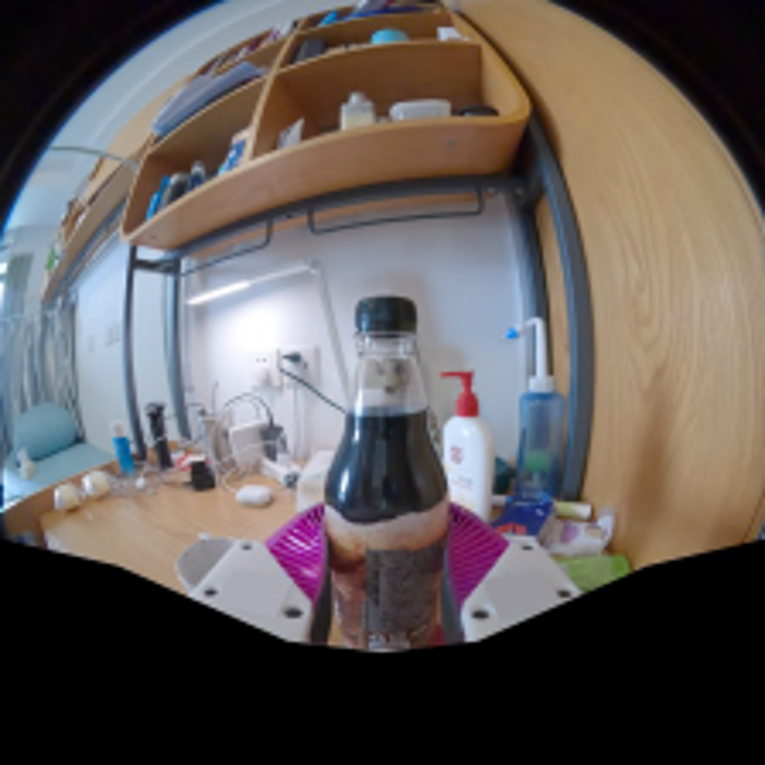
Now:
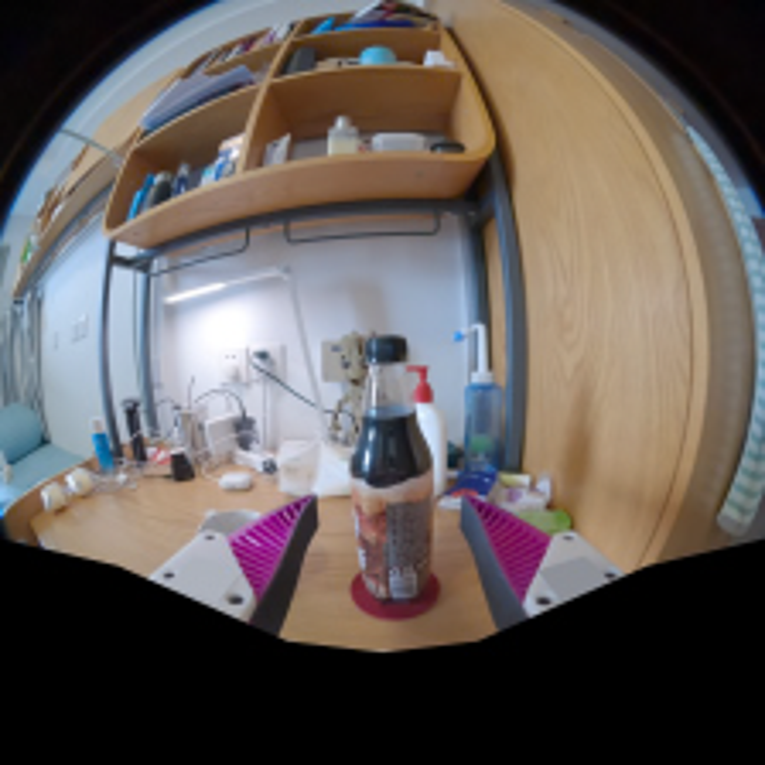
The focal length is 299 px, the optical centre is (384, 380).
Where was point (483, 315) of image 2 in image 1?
[541, 309]
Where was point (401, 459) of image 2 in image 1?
moved
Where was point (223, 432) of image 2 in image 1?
[249, 439]
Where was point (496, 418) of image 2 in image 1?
[556, 433]
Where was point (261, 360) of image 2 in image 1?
[291, 363]
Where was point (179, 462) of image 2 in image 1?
[198, 471]
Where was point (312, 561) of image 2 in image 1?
hidden
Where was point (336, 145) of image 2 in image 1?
[350, 119]
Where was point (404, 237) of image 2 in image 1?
[447, 222]
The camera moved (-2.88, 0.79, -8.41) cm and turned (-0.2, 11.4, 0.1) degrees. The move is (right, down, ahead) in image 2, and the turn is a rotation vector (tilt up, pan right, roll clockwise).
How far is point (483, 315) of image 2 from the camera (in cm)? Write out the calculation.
In image 1: (541, 309)
Lens distortion: too large to triangulate
Depth ≈ 60.5 cm
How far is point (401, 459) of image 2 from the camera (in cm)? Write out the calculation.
In image 1: it moved, so can't triangulate
Depth ≈ 19.6 cm
